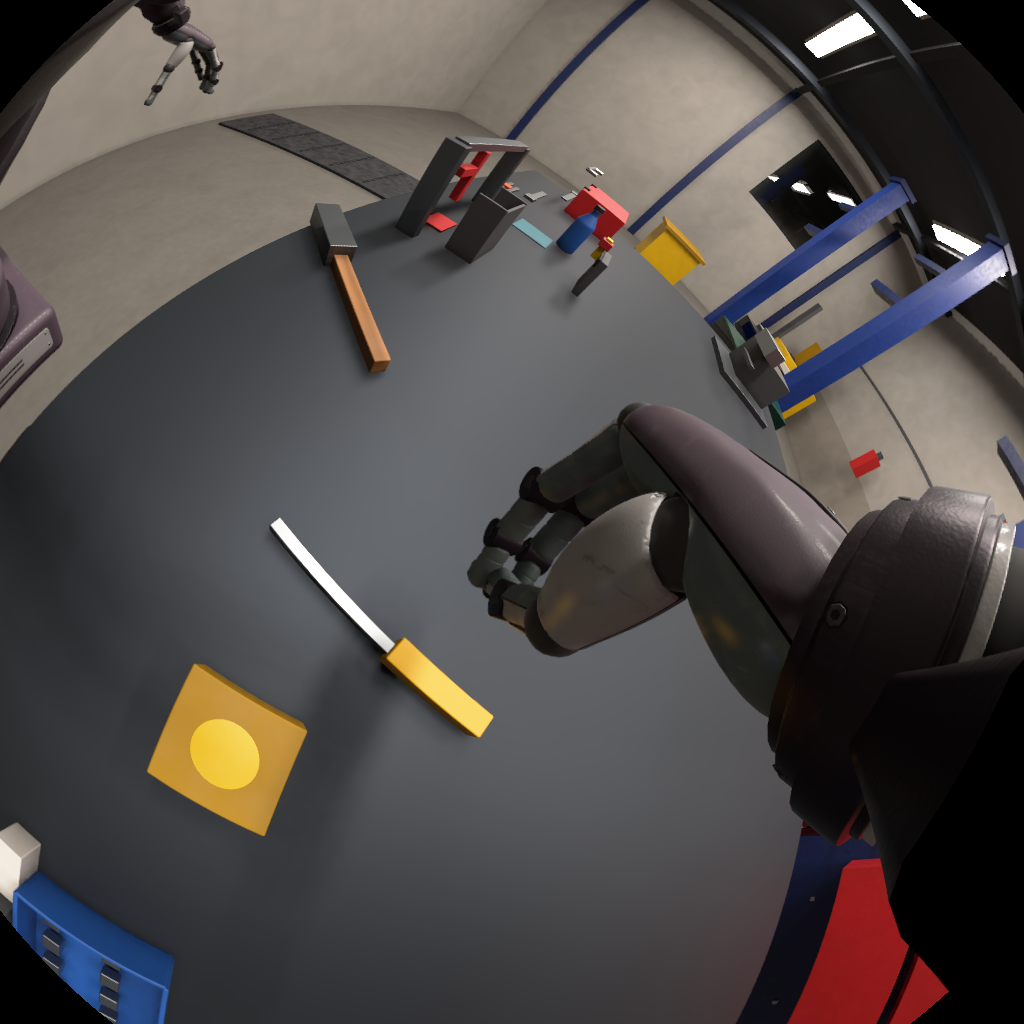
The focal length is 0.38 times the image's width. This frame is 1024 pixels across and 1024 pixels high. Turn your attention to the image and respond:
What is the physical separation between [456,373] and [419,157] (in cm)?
414.8

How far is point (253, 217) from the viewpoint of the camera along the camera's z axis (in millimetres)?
1423

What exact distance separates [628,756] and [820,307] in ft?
27.261

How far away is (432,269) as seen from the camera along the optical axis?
65.9 cm

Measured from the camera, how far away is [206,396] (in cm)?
34.5

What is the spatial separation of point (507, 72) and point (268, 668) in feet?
29.320

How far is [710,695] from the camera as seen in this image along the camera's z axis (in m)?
0.645

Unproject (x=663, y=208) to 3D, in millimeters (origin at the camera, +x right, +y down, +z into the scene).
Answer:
(2845, -5700, 5406)

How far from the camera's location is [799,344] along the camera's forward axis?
6344 mm

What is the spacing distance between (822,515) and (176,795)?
465 mm

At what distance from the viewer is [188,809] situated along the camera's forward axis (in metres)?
0.192

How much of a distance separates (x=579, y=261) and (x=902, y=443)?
22.158 ft

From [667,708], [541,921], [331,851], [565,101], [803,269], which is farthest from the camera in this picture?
[565,101]

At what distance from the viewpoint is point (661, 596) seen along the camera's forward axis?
0.082 m

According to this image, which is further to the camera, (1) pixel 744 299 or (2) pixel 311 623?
(1) pixel 744 299

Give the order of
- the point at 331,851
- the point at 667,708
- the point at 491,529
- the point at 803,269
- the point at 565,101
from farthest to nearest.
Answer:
1. the point at 565,101
2. the point at 803,269
3. the point at 667,708
4. the point at 331,851
5. the point at 491,529

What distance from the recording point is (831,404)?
5.758 metres

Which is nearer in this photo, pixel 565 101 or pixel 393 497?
pixel 393 497

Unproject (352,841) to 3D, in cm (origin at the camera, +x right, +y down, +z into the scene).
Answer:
(-15.7, 32.4, 26.5)

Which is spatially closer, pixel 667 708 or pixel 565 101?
pixel 667 708

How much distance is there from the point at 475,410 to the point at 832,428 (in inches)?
314.75

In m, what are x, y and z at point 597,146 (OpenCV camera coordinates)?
(1.561, -6.673, 4.802)

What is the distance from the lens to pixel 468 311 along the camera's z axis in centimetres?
66.3
